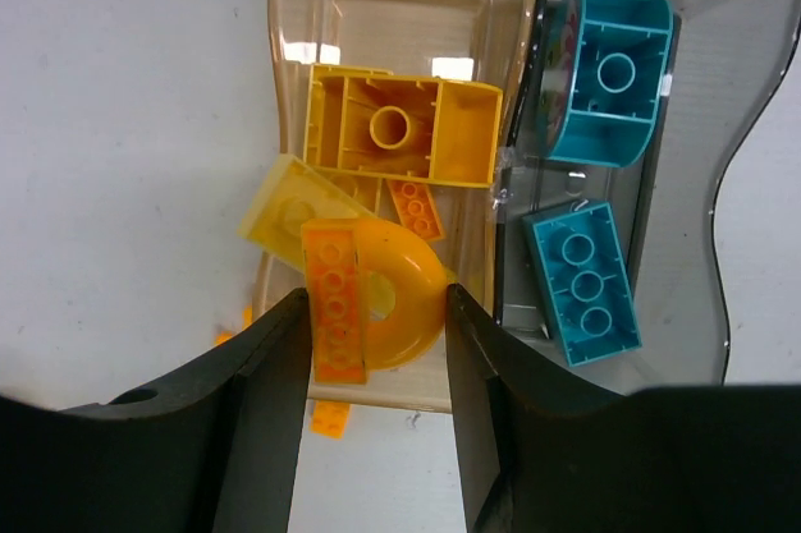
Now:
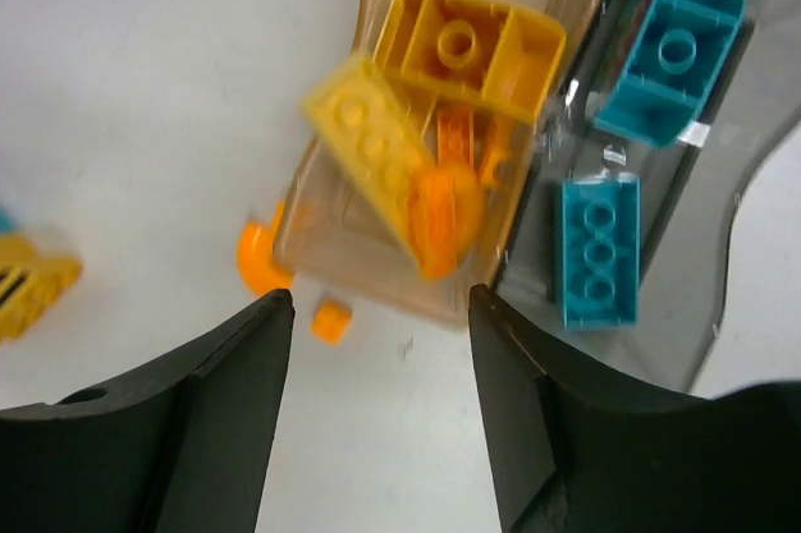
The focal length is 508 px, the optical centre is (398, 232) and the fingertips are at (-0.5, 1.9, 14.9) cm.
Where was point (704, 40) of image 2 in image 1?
[640, 53]
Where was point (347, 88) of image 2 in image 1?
[284, 194]
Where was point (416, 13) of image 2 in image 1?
[339, 98]
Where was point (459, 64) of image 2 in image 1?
[399, 145]
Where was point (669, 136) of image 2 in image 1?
[629, 156]
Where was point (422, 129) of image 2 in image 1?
[375, 206]
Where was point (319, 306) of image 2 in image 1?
[315, 405]
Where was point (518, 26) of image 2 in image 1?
[451, 96]
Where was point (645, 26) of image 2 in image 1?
[578, 54]
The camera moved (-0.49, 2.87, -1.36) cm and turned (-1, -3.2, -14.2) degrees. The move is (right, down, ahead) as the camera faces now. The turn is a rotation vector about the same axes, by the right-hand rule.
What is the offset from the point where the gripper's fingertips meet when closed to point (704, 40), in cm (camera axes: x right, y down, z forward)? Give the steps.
In image 1: (640, 53)
Lens distortion: small
Without the rotation = (640, 53) rotated by (1, 3.2, 14.2) degrees = (716, 108)
Parallax in y = 108 - 40 = 68 px
Pixels from centre = 108 - 232 = -124 px
Depth = (focal length × move down - pixels from centre × move ahead) / parallax = (508 × 2.87 - (-124) × (-1.36)) / 68 = (1457.96 - 168.64) / 68 = 1289.32 / 68 = 19.0 cm
Right of the camera ≈ 11.6 cm
Down from the camera ≈ -7.3 cm
From the fingertips = (right, down, depth) - fingertips = (11.6, -7.3, 19.0) - (-0.5, 1.9, 14.9) = (12.1, -9.2, 4.1) cm
Would the fingertips close on that exact spot? no
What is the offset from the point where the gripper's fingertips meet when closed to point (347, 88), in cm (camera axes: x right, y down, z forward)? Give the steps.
In image 1: (284, 194)
Lens distortion: small
Without the rotation = (284, 194) rotated by (1, 3.2, 14.2) degrees = (327, 162)
Parallax in y = 162 - 88 = 74 px
Pixels from centre = 162 - 232 = -70 px
Depth = (focal length × move down - pixels from centre × move ahead) / parallax = (508 × 2.87 - (-70) × (-1.36)) / 74 = (1457.96 - 95.2) / 74 = 1362.76 / 74 = 18.4 cm
Right of the camera = (x - centre x) × depth / focal length = (347 - 398) × 18.4 / 508 = -1.8 cm
Down from the camera = (y - centre y) × depth / focal length = (88 - 232) × 18.4 / 508 = -5.2 cm
From the fingertips = (right, down, depth) - fingertips = (-1.8, -5.2, 18.4) - (-0.5, 1.9, 14.9) = (-1.3, -7.1, 3.5) cm
Would the fingertips close on that exact spot? no
